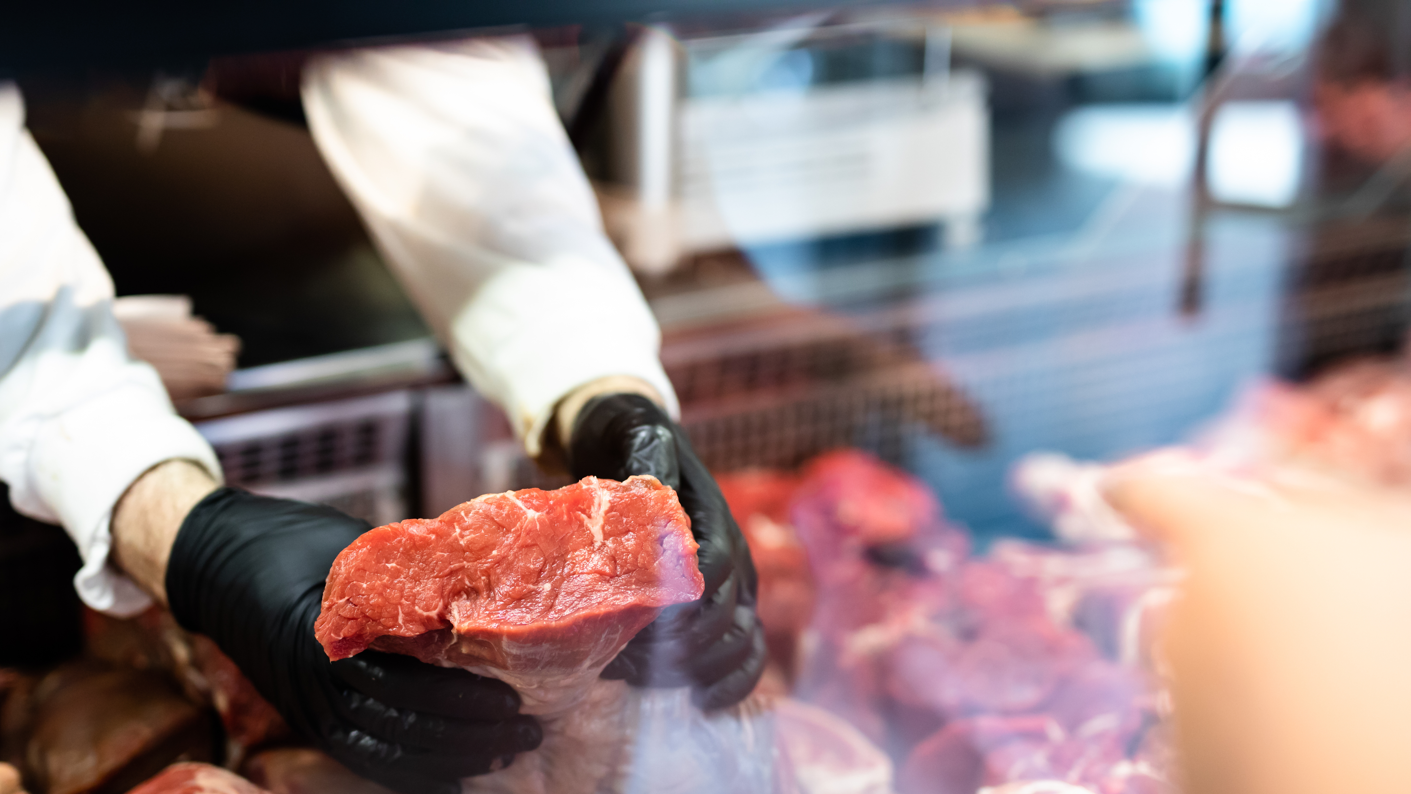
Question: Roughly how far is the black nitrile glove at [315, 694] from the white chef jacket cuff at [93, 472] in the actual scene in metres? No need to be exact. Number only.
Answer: 0.16

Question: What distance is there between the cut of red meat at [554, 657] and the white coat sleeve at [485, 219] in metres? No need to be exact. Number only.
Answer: 0.35

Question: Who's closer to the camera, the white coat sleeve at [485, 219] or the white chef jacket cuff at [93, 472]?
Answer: white chef jacket cuff

